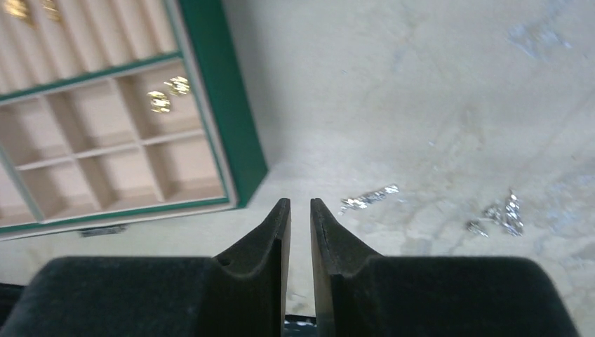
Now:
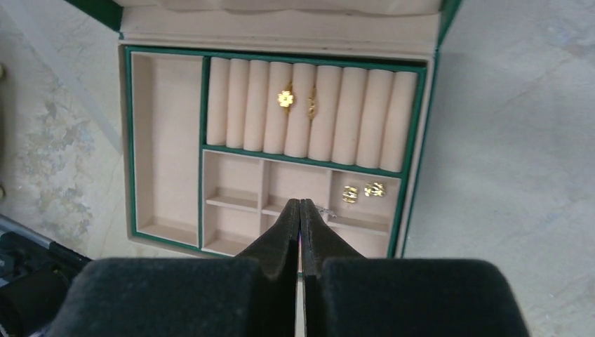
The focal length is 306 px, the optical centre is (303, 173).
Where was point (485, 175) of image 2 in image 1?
[315, 33]
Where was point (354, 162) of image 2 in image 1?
[133, 57]
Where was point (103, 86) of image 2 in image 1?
out of view
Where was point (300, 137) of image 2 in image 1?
[63, 50]
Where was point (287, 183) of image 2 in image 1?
[99, 117]
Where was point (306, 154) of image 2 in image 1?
[82, 69]
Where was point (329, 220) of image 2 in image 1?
[148, 138]
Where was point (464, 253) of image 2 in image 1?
[331, 132]
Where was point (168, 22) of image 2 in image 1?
out of view
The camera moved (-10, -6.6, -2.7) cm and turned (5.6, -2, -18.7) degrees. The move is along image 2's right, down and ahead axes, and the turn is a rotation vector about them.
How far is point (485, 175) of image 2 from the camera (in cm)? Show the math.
In image 1: (315, 33)
Lens distortion: small
Corrected for the turn = (315, 33) rotated by (-5.6, 2, 18.7) degrees = (363, 79)
Shift in x = 363 - 485 = -122 px
Pixels from centre = 363 - 303 = 60 px
Depth = (focal length * move right - pixels from centre * move ahead) / shift = (306 * (-10) - 60 * (-2.7)) / (-122) = (-3060 - (-162)) / (-122) = -2898 / (-122) = 23.8 cm
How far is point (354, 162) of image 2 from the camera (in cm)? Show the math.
In image 1: (133, 57)
Lens distortion: small
Corrected for the turn = (133, 57) rotated by (-5.6, 2, 18.7) degrees = (191, 48)
Shift in x = 191 - 354 = -163 px
Pixels from centre = 191 - 303 = -112 px
Depth = (focal length * move right - pixels from centre * move ahead) / shift = (306 * (-10) - (-112) * (-2.7)) / (-163) = (-3060 - 302.4) / (-163) = -3362.4 / (-163) = 20.6 cm
